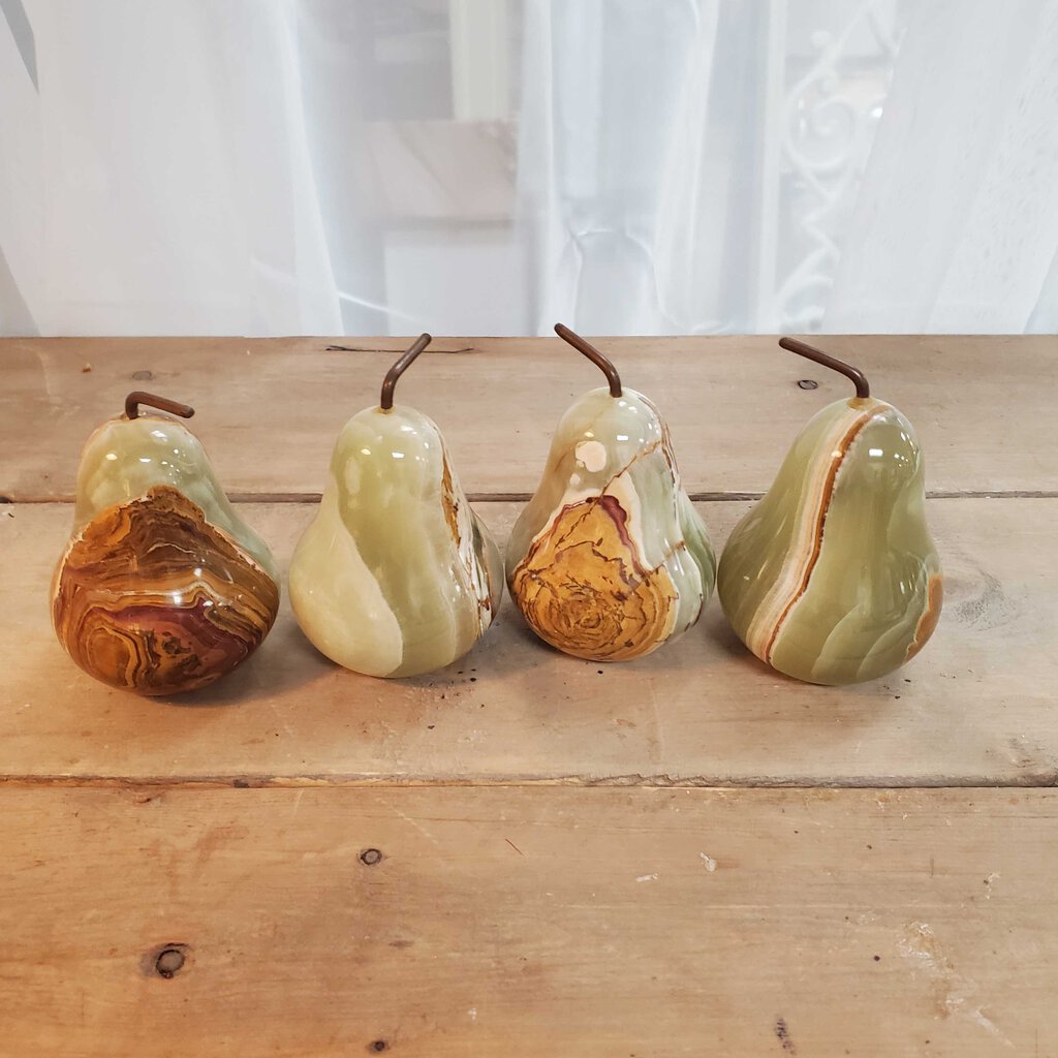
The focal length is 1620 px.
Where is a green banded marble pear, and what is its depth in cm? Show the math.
Pixel: (838, 548)
Endpoints: (816, 681), (864, 377)
Size in pixels = √((864 − 816)² + (681 − 377)²) = 308 px
Actual size ≈ 9.8 cm
Distance = focal length × actual size / size in pixels = 1620 × 9.8 / 308 = 51.5 cm
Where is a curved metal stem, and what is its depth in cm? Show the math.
Pixel: (829, 363)
Endpoints: (781, 338), (870, 386)
Size in pixels = √((870 − 781)² + (386 − 338)²) = 101 px
Actual size ≈ 3.2 cm
Distance = focal length × actual size / size in pixels = 1620 × 3.2 / 101 = 51.3 cm
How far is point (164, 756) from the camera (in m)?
0.517
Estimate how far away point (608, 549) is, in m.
0.520
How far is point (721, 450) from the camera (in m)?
0.691
